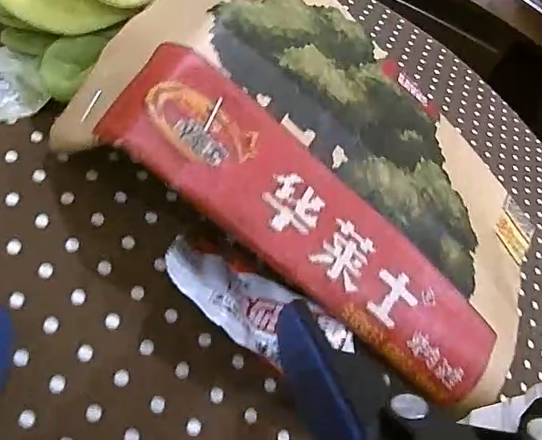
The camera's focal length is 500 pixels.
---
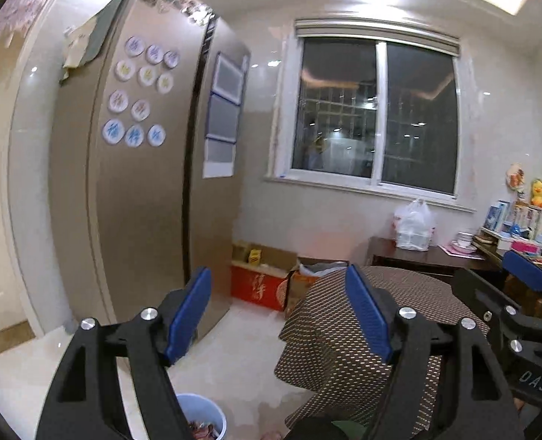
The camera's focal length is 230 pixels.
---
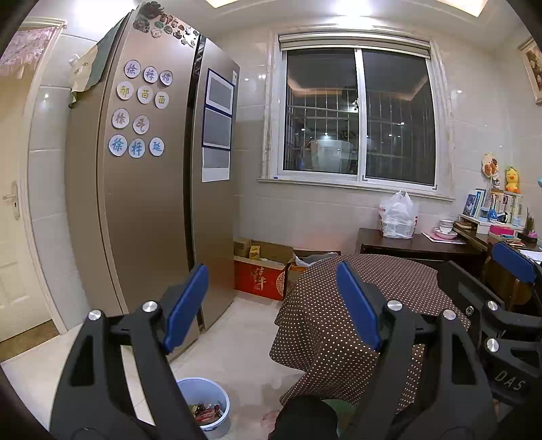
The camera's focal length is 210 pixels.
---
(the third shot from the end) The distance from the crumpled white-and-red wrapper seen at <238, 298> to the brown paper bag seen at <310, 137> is 4.9 centimetres.
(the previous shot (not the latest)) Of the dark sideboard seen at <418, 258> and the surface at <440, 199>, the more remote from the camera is the surface at <440, 199>.
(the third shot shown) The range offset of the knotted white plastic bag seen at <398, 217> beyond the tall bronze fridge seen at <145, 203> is 45.7 centimetres.
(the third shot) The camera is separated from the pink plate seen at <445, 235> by 109.0 centimetres.
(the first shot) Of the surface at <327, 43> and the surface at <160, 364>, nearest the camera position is the surface at <160, 364>.
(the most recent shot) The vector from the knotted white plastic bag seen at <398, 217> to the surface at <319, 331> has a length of 107.3 centimetres.
